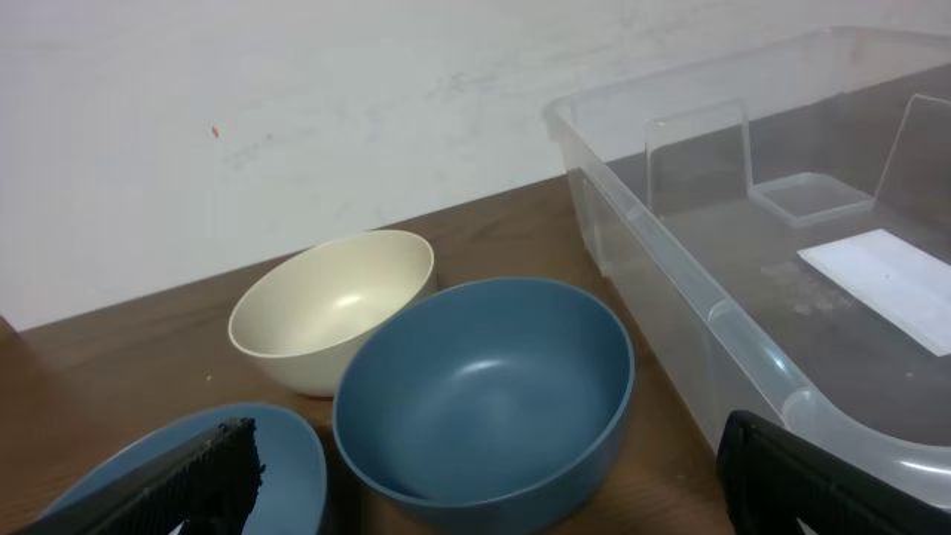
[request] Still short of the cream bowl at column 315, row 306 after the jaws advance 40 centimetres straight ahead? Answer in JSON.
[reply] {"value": false}
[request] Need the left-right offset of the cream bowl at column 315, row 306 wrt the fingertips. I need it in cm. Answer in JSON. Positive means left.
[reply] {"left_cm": 15.4}
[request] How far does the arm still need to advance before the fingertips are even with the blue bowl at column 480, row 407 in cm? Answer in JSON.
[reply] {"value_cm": 18.0}
